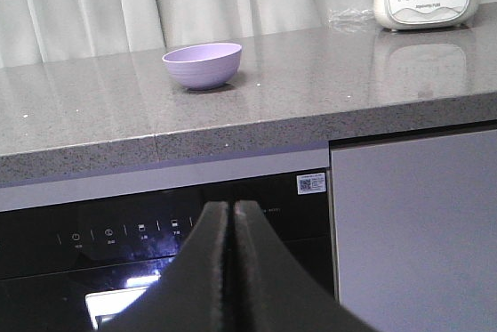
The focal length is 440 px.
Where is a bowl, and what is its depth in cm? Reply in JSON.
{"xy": [202, 67], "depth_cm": 68.4}
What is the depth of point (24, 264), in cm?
65.2
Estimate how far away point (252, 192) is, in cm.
62.5
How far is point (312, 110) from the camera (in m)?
0.580
